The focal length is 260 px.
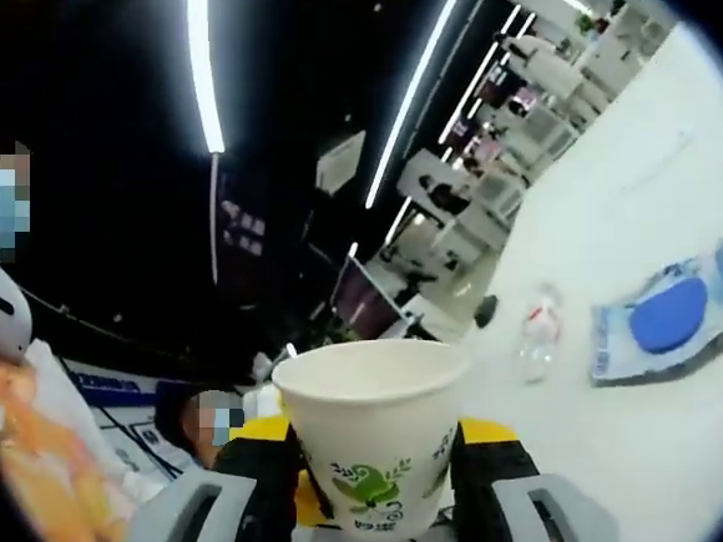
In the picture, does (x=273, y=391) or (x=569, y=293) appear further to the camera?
(x=569, y=293)

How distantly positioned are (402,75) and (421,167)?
2.037 meters

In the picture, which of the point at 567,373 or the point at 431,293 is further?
the point at 431,293

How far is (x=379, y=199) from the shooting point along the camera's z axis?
17.527ft

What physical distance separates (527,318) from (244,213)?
75.8cm

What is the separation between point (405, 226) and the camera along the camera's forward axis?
5.105 metres

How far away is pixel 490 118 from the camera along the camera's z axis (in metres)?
2.645

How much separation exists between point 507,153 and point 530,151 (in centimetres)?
32.1

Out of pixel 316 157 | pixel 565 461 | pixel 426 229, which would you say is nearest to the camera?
pixel 565 461

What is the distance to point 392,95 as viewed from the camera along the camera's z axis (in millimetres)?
3258

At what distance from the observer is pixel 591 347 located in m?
0.226

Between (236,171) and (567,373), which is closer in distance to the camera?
(567,373)

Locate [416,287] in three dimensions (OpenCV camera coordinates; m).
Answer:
(1.071, 0.308, 5.016)

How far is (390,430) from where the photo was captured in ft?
0.193

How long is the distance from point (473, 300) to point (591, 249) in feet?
9.211

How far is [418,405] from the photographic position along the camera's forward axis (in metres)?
0.060

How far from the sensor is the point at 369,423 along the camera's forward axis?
0.058m

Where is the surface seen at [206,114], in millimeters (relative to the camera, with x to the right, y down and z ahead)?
(-1046, -1085, 1323)

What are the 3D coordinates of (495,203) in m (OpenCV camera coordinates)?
(1.464, -0.771, 2.585)

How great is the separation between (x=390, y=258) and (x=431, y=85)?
3.610 metres

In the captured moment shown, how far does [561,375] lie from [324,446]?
33.6 centimetres

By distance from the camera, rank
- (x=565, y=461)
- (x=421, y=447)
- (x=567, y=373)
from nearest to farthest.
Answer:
(x=421, y=447), (x=565, y=461), (x=567, y=373)

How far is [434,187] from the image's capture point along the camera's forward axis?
3.273 m
